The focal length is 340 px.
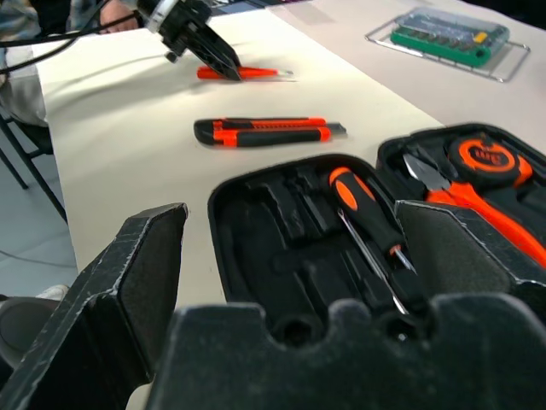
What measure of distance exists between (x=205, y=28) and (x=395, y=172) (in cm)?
28.2

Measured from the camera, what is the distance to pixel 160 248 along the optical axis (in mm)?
77

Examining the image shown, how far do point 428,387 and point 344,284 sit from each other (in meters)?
0.187

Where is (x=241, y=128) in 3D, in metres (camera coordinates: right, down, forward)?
(-0.029, -0.079, 0.354)

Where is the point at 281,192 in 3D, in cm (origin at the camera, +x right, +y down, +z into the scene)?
(1.1, -0.9, 27.8)

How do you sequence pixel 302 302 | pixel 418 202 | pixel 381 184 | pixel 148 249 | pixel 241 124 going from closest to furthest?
pixel 148 249, pixel 418 202, pixel 302 302, pixel 381 184, pixel 241 124

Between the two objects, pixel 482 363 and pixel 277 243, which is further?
pixel 277 243

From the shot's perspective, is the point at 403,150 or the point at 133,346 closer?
the point at 133,346

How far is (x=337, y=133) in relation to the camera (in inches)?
14.77

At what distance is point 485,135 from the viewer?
1.007ft

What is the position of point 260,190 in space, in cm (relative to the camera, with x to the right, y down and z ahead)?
(-0.6, -1.1, 28.3)

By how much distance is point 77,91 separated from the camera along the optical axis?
430 mm

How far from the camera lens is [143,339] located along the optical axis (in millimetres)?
63

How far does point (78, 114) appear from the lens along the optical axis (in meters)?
0.395

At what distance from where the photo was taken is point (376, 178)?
27.7cm

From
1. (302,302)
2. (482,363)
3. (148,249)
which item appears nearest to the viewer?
(482,363)

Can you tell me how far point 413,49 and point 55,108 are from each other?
519 millimetres

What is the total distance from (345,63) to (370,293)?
0.387 meters

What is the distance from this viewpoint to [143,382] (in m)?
0.065

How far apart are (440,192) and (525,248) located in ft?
0.221

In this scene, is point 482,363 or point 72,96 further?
point 72,96

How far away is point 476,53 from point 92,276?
59.1 centimetres

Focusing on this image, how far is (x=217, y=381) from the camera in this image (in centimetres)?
4.3
